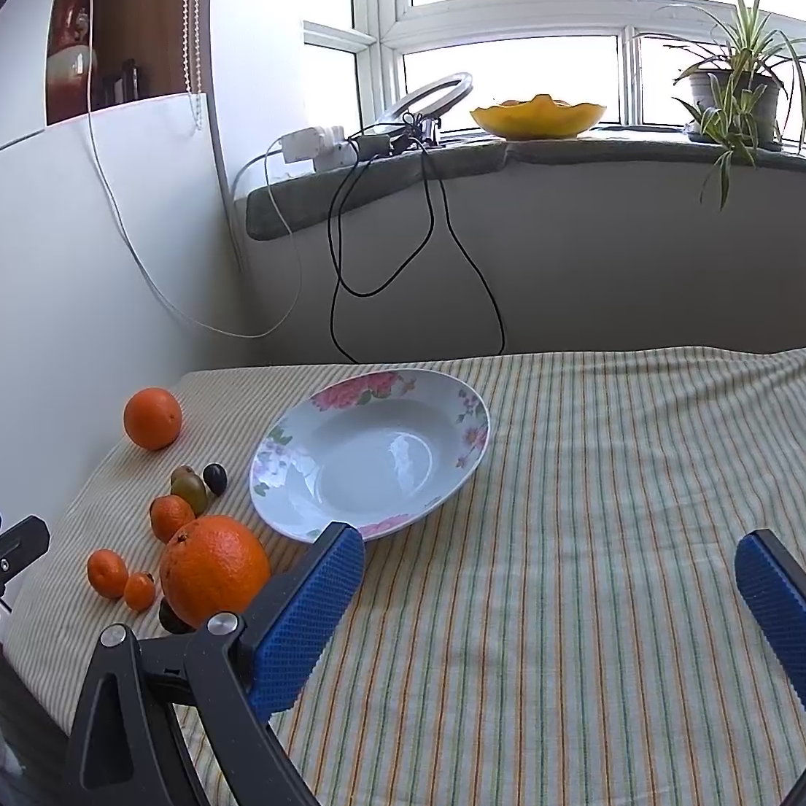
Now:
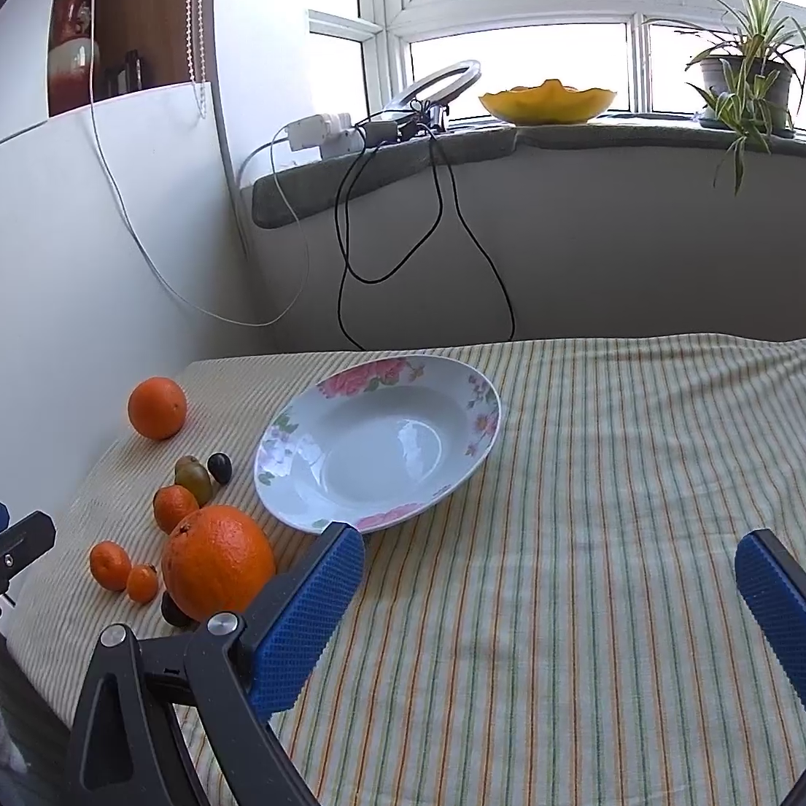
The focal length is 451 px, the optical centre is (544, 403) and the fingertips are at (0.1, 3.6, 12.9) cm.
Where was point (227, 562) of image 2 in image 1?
[224, 571]
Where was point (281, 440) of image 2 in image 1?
[275, 452]
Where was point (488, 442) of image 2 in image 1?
[477, 454]
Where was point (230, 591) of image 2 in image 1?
[227, 599]
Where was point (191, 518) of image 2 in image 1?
[188, 527]
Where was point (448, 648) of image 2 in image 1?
[439, 655]
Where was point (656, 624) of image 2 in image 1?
[640, 631]
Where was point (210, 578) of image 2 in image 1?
[207, 587]
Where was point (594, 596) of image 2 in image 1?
[581, 604]
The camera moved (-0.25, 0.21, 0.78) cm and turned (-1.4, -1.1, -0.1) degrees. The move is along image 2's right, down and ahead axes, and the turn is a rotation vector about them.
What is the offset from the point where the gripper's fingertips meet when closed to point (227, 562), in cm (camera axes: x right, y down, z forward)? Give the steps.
Same point in image 1: (224, 571)
Lens distortion: too large to triangulate
Estimated depth ≈ 17.8 cm
Right of the camera ≈ -16.3 cm
Down from the camera ≈ 8.2 cm
Offset = (right, down, depth) − fingertips = (-16.3, 8.2, 17.8) − (0.1, 3.6, 12.9) = (-16.4, 4.6, 4.9) cm
Between the fingers? no
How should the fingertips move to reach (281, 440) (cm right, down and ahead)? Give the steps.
Same point in image 1: (275, 452)
Lens distortion: too large to triangulate
Estimated depth ≈ 28.8 cm
Right of the camera ≈ -19.3 cm
Down from the camera ≈ 2.8 cm
Offset = (right, down, depth) − fingertips = (-19.3, 2.8, 28.8) − (0.1, 3.6, 12.9) = (-19.4, -0.8, 15.9) cm
Between the fingers? no
